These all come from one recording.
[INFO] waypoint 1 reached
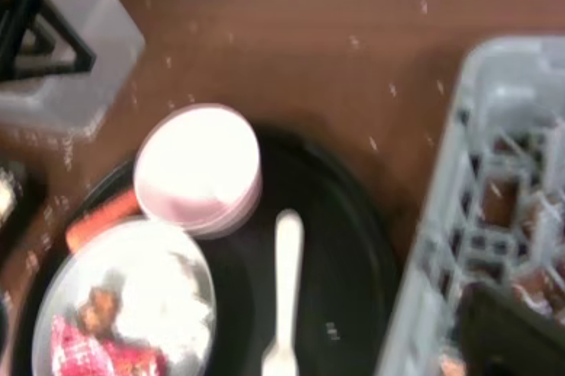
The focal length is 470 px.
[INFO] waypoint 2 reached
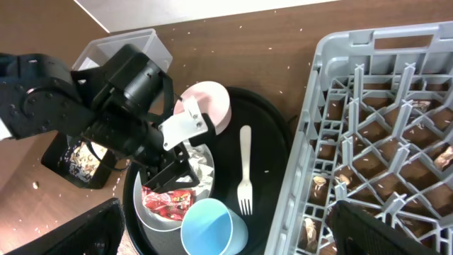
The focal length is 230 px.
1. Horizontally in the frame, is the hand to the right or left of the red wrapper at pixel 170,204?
right
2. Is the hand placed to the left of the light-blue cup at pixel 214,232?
no
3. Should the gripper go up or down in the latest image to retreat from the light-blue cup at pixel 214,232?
up
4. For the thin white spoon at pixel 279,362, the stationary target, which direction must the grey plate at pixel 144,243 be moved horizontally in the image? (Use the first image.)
right
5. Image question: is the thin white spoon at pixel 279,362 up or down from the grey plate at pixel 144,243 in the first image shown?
down
